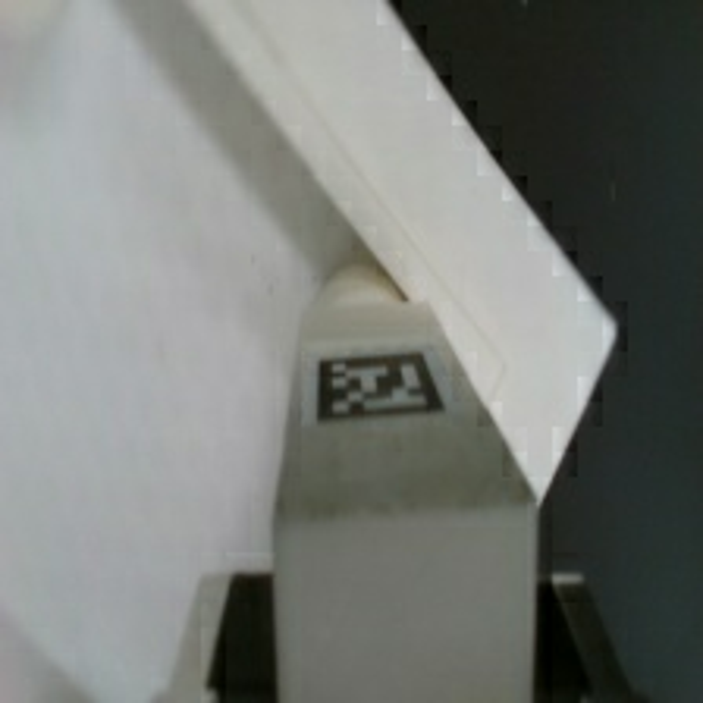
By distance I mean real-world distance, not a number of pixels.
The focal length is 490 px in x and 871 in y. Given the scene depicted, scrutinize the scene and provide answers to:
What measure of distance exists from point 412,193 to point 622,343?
0.079 metres

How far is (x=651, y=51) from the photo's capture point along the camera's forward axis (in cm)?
14.1

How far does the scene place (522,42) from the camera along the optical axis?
0.140m

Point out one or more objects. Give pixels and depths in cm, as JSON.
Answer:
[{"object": "panel", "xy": [466, 208], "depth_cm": 11.7}]

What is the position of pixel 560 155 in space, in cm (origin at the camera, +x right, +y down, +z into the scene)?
(5.9, -3.1, 14.4)

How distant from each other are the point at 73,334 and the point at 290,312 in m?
0.064

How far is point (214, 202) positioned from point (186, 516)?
0.184ft

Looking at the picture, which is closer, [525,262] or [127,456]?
[525,262]

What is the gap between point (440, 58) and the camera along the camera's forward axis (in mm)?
140

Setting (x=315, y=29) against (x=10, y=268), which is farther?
(x=10, y=268)

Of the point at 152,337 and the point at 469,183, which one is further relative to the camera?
the point at 152,337

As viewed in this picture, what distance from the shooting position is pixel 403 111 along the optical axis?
11.4cm

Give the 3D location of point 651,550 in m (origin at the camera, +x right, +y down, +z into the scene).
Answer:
(0.095, 0.037, 0.161)

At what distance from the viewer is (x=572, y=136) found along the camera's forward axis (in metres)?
0.144

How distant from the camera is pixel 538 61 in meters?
0.141

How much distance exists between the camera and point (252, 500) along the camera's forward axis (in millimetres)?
155

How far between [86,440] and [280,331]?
63 millimetres

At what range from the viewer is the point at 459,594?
0.060 meters
